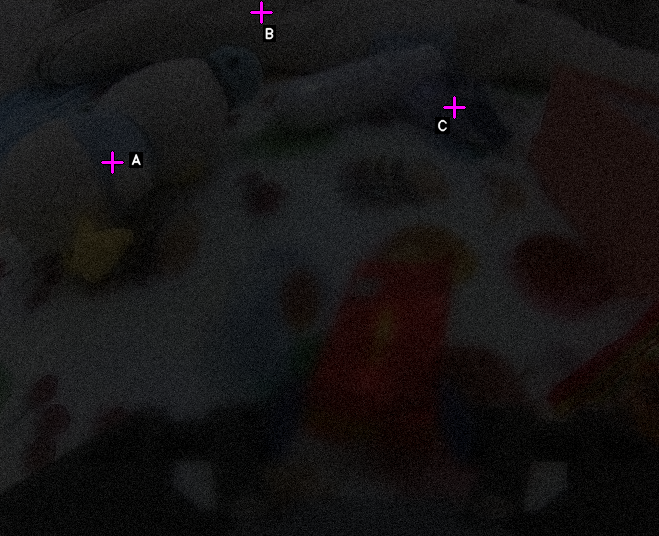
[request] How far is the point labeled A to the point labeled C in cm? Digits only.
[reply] 34.3
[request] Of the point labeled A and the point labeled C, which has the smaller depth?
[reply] point labeled A
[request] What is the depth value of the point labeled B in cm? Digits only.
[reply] 54.6
